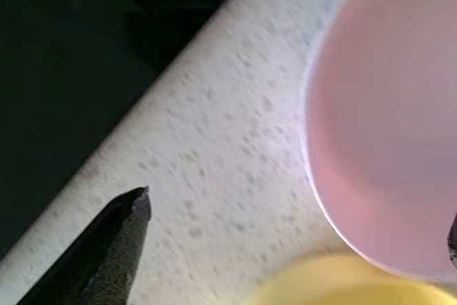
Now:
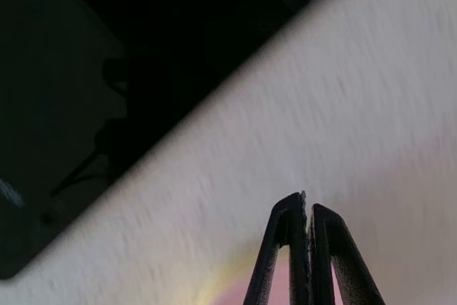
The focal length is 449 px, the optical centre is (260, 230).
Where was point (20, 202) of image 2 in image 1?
out of view
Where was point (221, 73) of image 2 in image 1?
[192, 6]
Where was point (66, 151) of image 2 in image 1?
out of view
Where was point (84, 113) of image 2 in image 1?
out of view
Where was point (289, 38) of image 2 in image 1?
out of view
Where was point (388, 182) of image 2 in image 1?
out of view
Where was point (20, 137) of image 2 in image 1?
out of view
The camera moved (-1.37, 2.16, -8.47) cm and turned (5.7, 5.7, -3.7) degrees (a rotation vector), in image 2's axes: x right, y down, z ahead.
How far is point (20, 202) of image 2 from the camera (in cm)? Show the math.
Match in image 1: out of view, so can't triangulate
Depth by eye ~ 23.6 cm
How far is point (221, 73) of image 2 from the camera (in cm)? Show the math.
Match in image 1: (192, 6)
Lens distortion: small
Corrected for the turn = (192, 6) rotated by (-5.7, -5.7, 3.7) degrees = (162, 51)
Shift in x = 162 - 221 = -59 px
Pixels from centre = 162 - 260 = -98 px
Depth = (focal length * move right - pixels from centre * move ahead) / shift = (449 * (-1.37) - (-98) * (-8.47)) / (-59) = (-615.13 - 830.06) / (-59) = -1445.19 / (-59) = 24.5 cm
